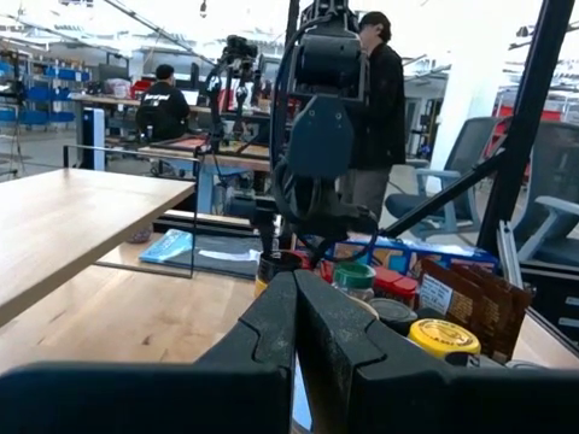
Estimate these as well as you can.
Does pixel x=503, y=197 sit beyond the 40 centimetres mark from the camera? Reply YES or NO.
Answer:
YES.
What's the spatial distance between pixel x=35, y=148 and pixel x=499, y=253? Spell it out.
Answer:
Four hundred forty-eight centimetres.
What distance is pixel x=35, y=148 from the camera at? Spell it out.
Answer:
Three hundred eighty-eight centimetres.
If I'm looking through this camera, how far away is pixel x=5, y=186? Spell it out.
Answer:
Forty-one centimetres.
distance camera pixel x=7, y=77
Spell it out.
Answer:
Three hundred fifty-nine centimetres.
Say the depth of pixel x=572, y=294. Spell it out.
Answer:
Eighty-three centimetres.
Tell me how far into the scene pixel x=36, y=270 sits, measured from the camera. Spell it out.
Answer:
Twenty-three centimetres.
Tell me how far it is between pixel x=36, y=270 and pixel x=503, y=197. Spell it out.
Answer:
Seventy centimetres.
